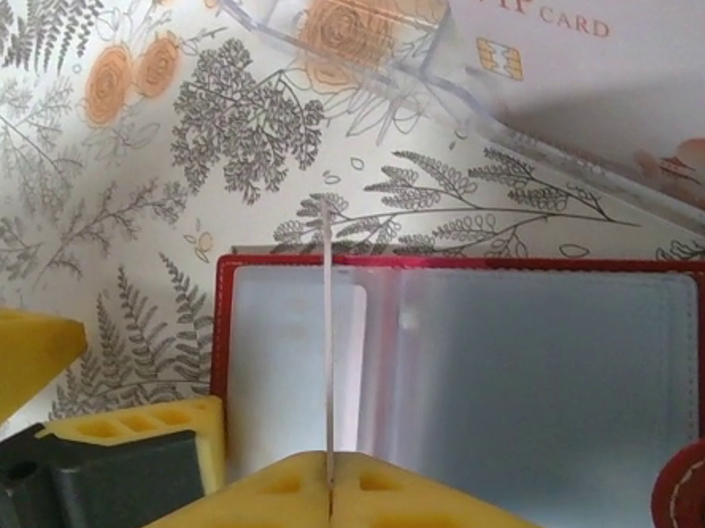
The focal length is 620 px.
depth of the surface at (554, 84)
roughly 12.7 cm
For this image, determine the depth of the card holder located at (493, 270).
roughly 15.0 cm
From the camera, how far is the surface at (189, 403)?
roughly 18.6 cm
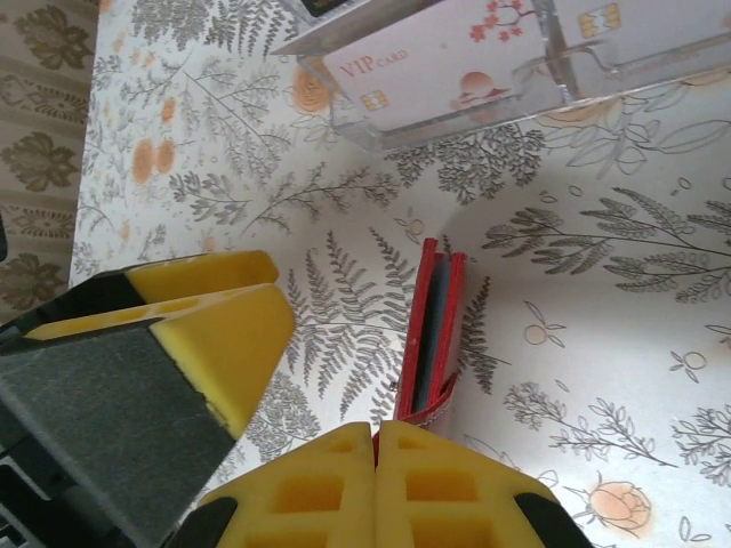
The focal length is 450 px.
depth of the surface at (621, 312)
roughly 15.9 cm
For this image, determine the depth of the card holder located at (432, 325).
roughly 18.0 cm
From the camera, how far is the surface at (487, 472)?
roughly 6.9 cm
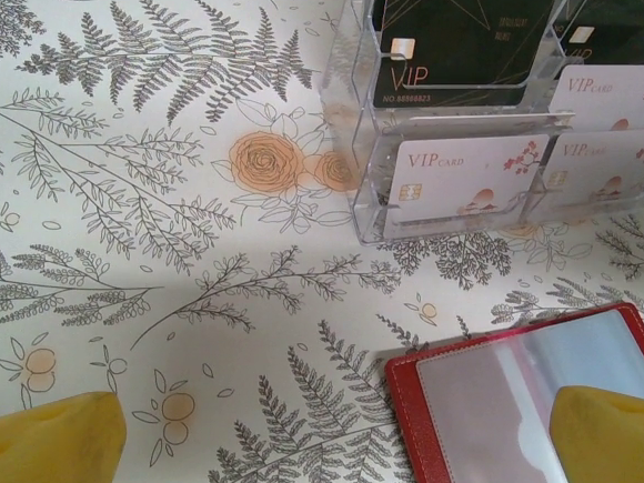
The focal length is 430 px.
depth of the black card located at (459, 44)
roughly 19.9 cm
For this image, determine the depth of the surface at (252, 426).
roughly 18.0 cm
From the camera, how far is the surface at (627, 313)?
roughly 23.9 cm
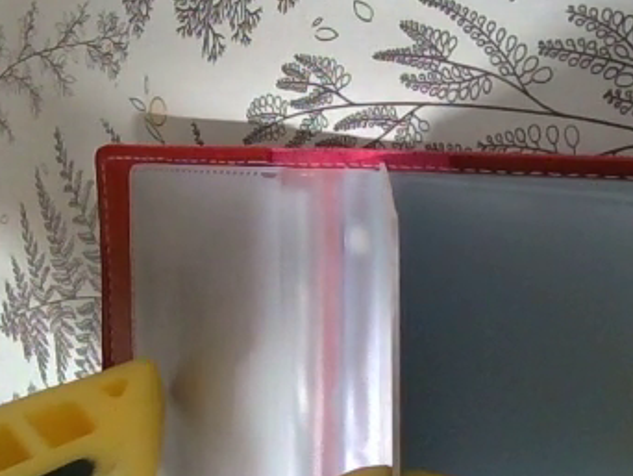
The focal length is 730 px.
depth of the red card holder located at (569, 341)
roughly 10.0 cm
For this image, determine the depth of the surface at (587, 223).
roughly 9.7 cm
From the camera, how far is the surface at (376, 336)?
roughly 13.0 cm
